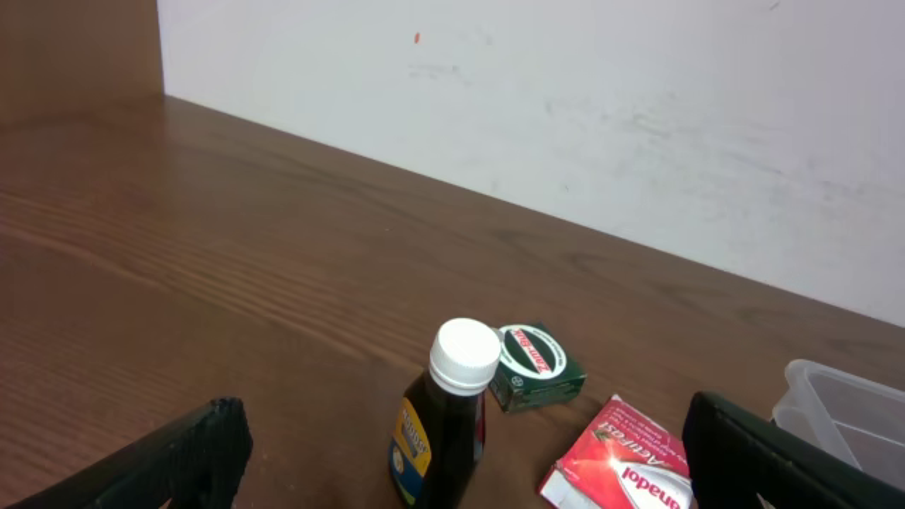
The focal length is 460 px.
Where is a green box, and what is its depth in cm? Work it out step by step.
Location: (539, 379)
Opposite edges: (528, 326), (542, 405)
Apparent size = sqrt((542 - 528)^2 + (405 - 326)^2) = 80 px
Physical size ≈ 6.0 cm
Distance = focal length * physical size / apparent size = 460 * 6.0 / 80 = 34.5 cm
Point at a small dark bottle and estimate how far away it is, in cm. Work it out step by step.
Location: (439, 431)
Opposite edges: (402, 403), (484, 425)
Apparent size = sqrt((484 - 402)^2 + (425 - 403)^2) = 85 px
Physical size ≈ 4.1 cm
Distance = focal length * physical size / apparent size = 460 * 4.1 / 85 = 22.2 cm
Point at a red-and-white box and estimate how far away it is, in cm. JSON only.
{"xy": [620, 471], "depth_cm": 25.5}
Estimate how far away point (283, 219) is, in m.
0.457
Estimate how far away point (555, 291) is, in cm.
46.3
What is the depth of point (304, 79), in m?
0.601
